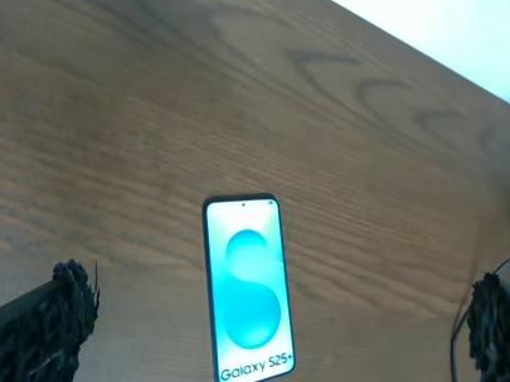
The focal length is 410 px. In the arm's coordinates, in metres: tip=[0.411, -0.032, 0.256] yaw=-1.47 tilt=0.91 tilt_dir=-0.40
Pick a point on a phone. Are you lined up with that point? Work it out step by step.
Phone: at (247, 276)
Where the gripper would land if it went straight down: (97, 286)
Error right in the image ~ 0.122 m
Error up in the image ~ 0.010 m
Image right, in the arm's axes = (cos(yaw), sin(yaw)) = (cos(-1.47), sin(-1.47)) = (0.101, -0.995)
Image up, in the arm's axes = (-sin(yaw), cos(yaw)) = (0.995, 0.101)
Move = error right * image right + error up * image up = 0.122 * (0.101, -0.995) + 0.010 * (0.995, 0.101) = (0.022, -0.120) m
Goal = tip + move = (0.411, -0.032) + (0.022, -0.120) = (0.433, -0.152) m
Distance to move = sqrt(0.022**2 + (-0.120)**2) = 0.122 m
Lined up (within 0.02 m)? 0.122 >= 0.02, so no
